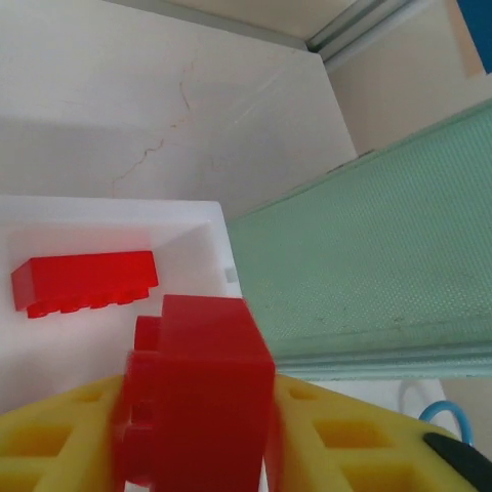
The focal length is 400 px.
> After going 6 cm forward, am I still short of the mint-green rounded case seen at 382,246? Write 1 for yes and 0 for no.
1
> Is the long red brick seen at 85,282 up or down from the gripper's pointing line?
It's down.
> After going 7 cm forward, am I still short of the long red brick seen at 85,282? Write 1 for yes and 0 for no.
1
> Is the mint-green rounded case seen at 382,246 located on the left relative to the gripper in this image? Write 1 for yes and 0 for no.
0
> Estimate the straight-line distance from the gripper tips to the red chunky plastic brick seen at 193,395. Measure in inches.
Looks like 0.9 in.
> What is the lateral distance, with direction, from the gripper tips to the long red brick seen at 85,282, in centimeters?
About 5.0 cm left.
